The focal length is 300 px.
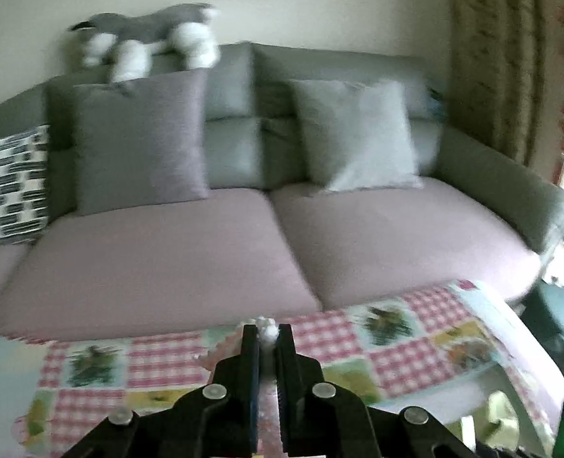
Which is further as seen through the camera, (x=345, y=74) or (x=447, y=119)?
(x=447, y=119)

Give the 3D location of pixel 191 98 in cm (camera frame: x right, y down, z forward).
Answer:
(-24.4, -37.0, 75.4)

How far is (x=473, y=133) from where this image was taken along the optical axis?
1283mm

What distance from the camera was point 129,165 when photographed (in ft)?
2.421

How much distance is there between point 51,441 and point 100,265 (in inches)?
16.41

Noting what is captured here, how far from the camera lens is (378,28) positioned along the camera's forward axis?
3.737 ft

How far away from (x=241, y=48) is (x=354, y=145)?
0.554m

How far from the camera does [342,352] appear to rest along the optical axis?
0.427 m

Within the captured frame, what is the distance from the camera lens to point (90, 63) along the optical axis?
0.837 metres

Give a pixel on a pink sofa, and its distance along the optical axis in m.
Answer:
(167,263), 0.600 m

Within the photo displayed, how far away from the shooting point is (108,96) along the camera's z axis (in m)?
0.678

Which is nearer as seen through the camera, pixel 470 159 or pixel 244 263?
pixel 244 263

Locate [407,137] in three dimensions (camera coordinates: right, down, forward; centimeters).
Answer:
(43.5, -32.3, 94.4)

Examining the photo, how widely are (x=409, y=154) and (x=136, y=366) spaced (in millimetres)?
982

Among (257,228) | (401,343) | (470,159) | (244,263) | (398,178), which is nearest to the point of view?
(401,343)

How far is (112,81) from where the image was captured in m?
0.750

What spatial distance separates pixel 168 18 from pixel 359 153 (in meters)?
0.809

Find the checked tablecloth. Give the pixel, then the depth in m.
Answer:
(167, 351), 0.410 m

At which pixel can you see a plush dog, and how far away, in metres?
[147,34], 0.816 metres

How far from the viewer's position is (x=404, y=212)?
80.7cm
